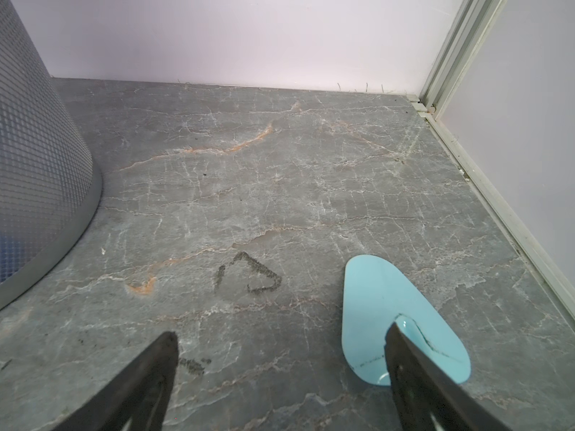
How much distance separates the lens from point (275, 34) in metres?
0.355

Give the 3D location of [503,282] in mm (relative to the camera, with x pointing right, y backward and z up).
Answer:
(172, -200, -50)

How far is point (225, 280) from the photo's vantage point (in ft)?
0.594

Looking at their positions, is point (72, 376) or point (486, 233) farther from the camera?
point (486, 233)

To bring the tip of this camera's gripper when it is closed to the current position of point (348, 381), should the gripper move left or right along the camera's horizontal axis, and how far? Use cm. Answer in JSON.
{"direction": "right", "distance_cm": 4.0}

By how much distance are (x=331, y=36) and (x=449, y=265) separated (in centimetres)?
34.2

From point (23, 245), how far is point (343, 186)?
25.3cm

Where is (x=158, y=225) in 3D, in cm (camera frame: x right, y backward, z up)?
(-11.1, -20.6, -0.8)

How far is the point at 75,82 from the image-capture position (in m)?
0.338

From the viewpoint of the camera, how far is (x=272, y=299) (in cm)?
17.6

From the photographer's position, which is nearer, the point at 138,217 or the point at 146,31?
the point at 138,217

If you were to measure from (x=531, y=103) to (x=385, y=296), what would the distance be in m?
0.298

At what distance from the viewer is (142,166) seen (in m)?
0.247

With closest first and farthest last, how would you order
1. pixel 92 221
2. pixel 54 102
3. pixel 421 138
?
pixel 54 102, pixel 92 221, pixel 421 138

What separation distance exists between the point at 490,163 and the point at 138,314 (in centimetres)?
43.1

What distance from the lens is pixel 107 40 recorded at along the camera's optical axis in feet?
1.099

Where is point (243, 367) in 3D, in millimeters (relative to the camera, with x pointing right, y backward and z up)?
(-27, -150, -87)

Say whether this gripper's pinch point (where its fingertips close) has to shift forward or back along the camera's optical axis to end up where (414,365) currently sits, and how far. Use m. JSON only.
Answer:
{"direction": "back", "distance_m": 0.021}

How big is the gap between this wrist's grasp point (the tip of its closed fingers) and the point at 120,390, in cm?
5.2

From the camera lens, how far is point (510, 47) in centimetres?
30.4

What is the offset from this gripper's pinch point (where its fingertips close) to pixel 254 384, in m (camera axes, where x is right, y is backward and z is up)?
(-0.016, -0.050, -0.046)

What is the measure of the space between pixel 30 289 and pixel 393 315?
0.804ft

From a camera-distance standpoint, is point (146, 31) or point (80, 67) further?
point (80, 67)

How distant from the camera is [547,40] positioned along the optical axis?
0.265 meters

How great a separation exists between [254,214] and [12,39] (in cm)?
18.4

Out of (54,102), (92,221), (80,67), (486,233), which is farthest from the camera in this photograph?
(80,67)

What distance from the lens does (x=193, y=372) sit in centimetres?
14.6
